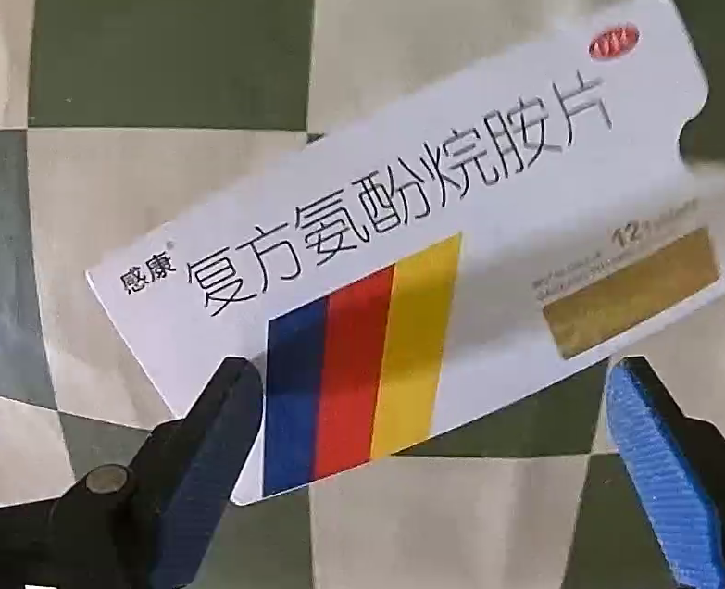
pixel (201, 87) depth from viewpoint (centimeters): 12.5
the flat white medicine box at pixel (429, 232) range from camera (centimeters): 13.3
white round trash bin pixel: not in this picture
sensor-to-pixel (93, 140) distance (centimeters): 13.1
